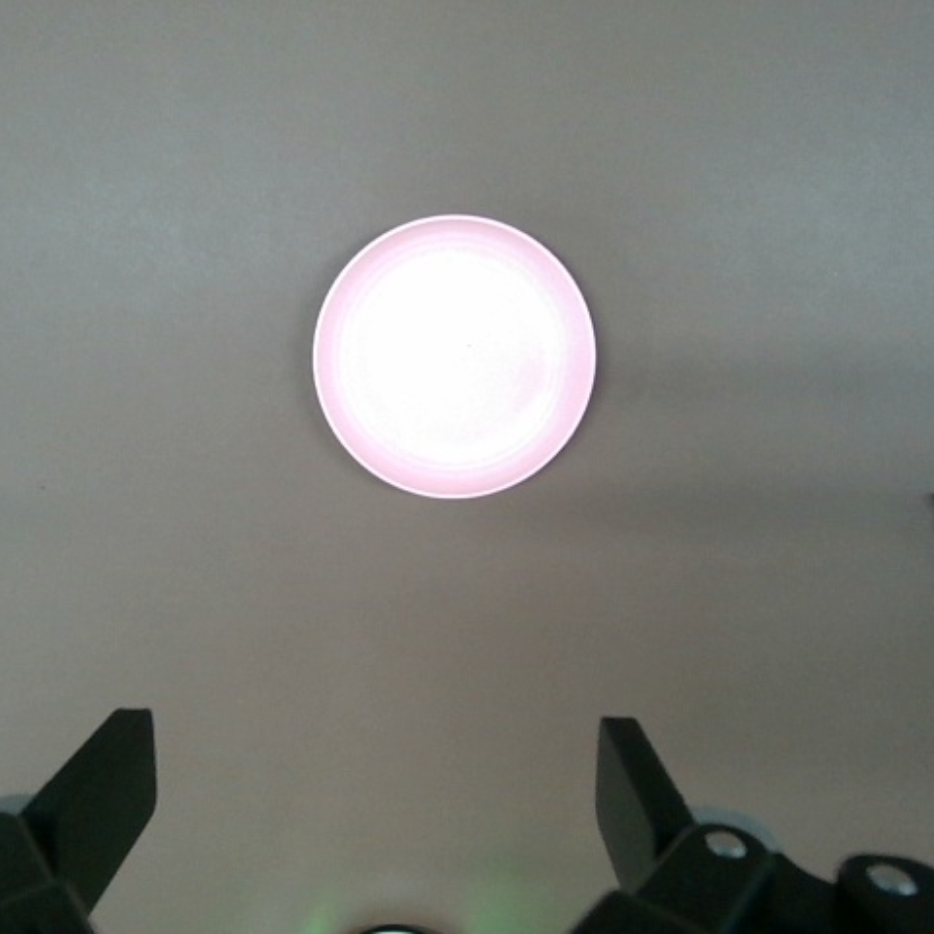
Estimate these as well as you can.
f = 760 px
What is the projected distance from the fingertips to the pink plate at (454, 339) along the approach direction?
Along the gripper's pointing direction, the pink plate at (454, 339) lies ahead of the fingertips by 15.6 in.

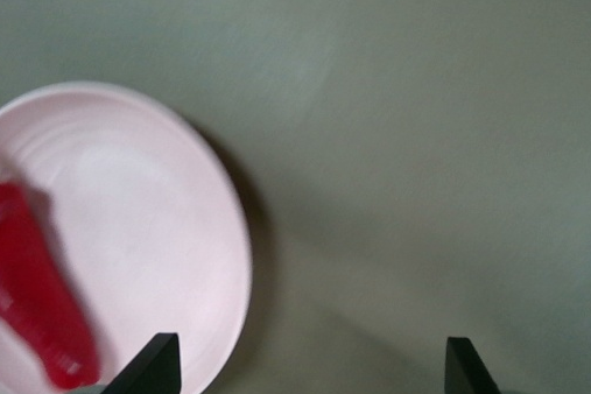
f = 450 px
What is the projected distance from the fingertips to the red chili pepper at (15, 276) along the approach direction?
Along the gripper's pointing direction, the red chili pepper at (15, 276) lies ahead of the fingertips by 3.3 in.

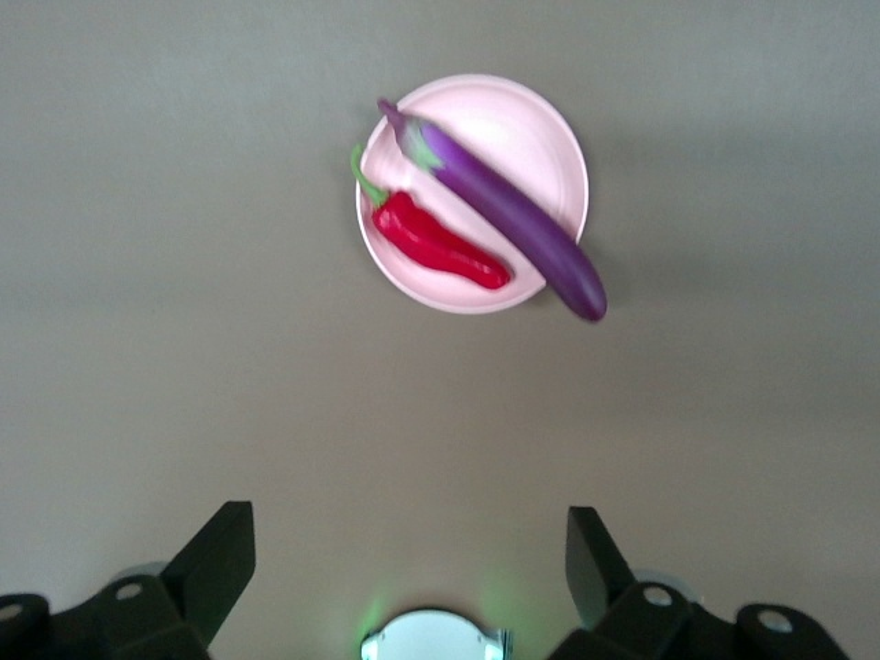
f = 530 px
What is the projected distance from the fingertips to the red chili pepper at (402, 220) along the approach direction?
Along the gripper's pointing direction, the red chili pepper at (402, 220) lies ahead of the fingertips by 11.8 in.

